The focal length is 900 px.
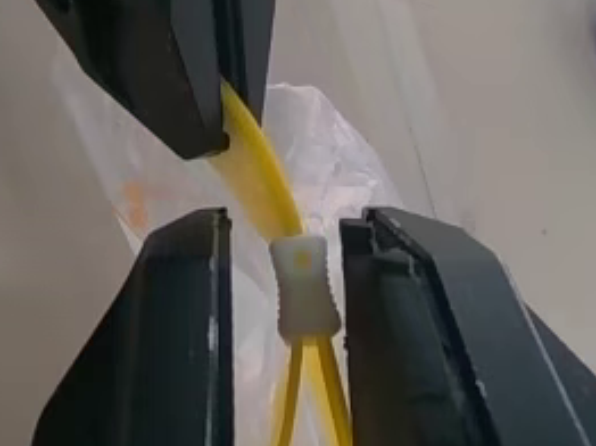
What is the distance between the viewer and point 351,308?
90 mm

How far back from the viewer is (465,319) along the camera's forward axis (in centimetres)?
7.3

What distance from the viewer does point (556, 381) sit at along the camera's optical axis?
0.229ft

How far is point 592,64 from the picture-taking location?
20.93 inches

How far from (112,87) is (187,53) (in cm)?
1.7

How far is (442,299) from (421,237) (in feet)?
0.04

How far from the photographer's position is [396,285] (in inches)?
3.13

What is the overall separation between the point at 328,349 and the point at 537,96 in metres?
0.38

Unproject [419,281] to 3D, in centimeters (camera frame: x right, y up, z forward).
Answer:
(1.0, -0.5, 8.0)

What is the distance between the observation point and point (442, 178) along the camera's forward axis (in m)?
0.34

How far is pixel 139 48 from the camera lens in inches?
4.12

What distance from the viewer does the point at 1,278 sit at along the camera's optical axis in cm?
18.4

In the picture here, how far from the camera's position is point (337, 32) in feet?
1.07

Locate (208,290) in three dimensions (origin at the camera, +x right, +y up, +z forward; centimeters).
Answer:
(-0.8, -0.6, 7.7)

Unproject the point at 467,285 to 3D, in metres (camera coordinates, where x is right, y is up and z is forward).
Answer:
(0.014, -0.005, 0.077)
